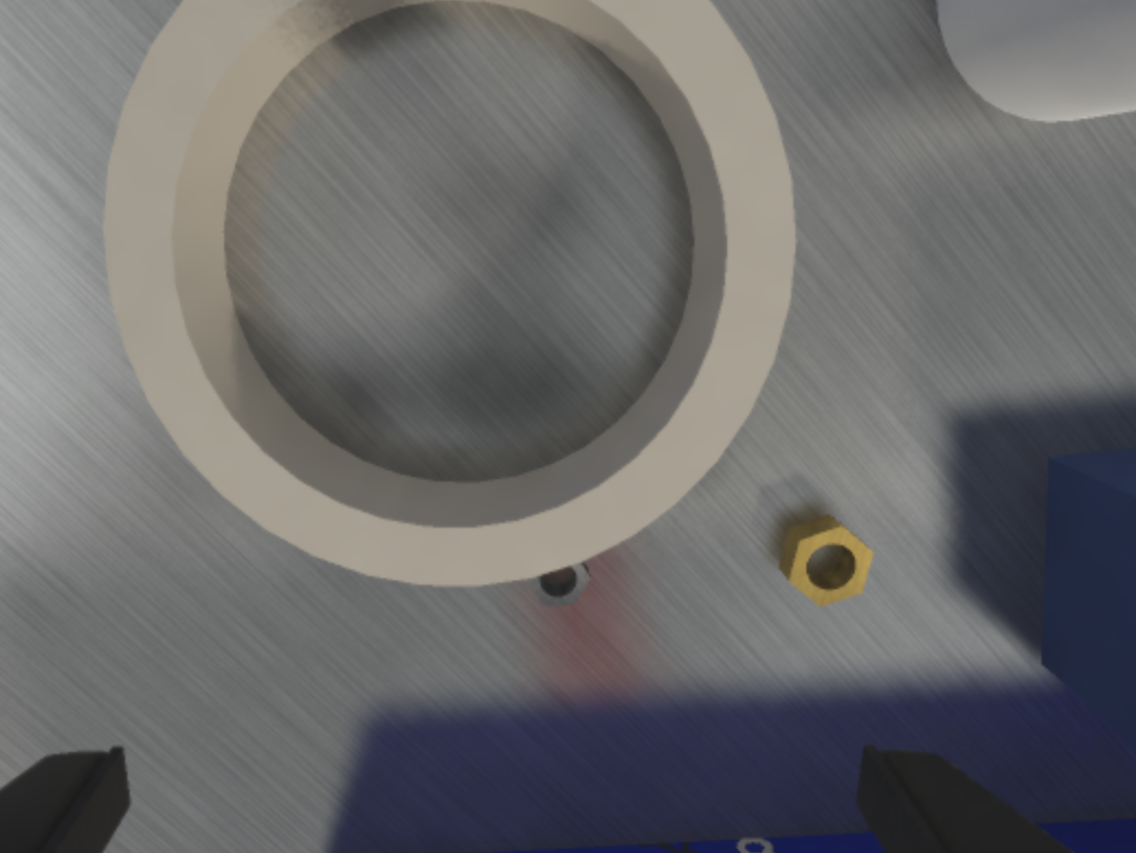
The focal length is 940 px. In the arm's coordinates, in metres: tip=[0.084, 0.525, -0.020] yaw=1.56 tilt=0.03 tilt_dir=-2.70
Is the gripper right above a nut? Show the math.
Nut: at (561, 592)
Going straight down, the gripper lands at: (500, 564)
Offset right in the picture ≈ 0.010 m
Offset up in the picture ≈ -0.004 m
Picture right, in the arm's axes = (cos(yaw), sin(yaw)) = (cos(1.56), sin(1.56)) = (0.011, 1.000)
Picture up, in the arm's axes = (-sin(yaw), cos(yaw)) = (-1.000, 0.011)
Move = offset right × picture right + offset up × picture up = 0.010 × (0.011, 1.000) + (-0.004) × (-1.000, 0.011) = (0.004, 0.010) m
New position = tip + move = (0.084, 0.525) + (0.004, 0.010) = (0.088, 0.535) m
Length of the move = √(0.004² + 0.010²) = 0.011 m
Lined up (within 0.02 m)? 0.011 < 0.02, so yes
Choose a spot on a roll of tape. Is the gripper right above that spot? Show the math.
Roll of tape: at (209, 348)
Going straight down, the gripper lands at: (500, 564)
Offset right in the picture ≈ -0.043 m
Offset up in the picture ≈ 0.041 m
Picture right, in the arm's axes = (cos(yaw), sin(yaw)) = (cos(1.56), sin(1.56)) = (0.011, 1.000)
Picture up, in the arm's axes = (-sin(yaw), cos(yaw)) = (-1.000, 0.011)
Move = offset right × picture right + offset up × picture up = -0.043 × (0.011, 1.000) + 0.041 × (-1.000, 0.011) = (-0.041, -0.043) m
New position = tip + move = (0.084, 0.525) + (-0.041, -0.043) = (0.043, 0.482) m
Length of the move = √((-0.041)² + (-0.043)²) = 0.059 m
Lined up (within 0.02 m)? 0.059 ≥ 0.02, so no
